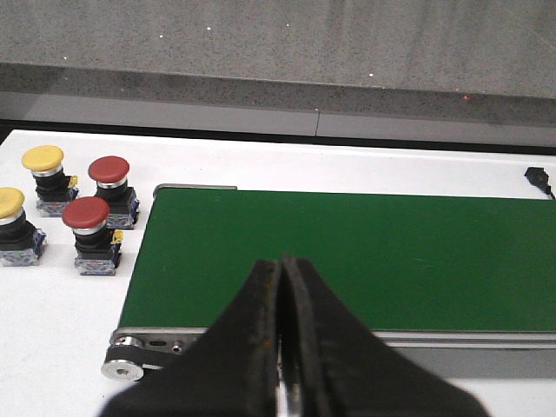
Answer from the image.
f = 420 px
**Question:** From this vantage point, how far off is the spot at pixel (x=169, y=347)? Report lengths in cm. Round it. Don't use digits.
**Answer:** thirty-one centimetres

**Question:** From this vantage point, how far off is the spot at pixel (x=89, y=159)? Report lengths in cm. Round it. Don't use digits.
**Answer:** fifty-five centimetres

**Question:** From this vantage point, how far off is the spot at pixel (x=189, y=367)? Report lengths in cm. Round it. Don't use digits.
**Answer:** seven centimetres

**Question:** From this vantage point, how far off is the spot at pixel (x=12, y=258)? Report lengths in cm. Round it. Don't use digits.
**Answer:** forty centimetres

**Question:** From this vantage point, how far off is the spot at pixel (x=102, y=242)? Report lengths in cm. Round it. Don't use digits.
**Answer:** thirty-nine centimetres

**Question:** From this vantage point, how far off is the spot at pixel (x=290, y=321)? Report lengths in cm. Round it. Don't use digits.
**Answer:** ten centimetres

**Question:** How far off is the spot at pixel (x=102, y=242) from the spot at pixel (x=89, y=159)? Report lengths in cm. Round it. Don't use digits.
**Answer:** nineteen centimetres

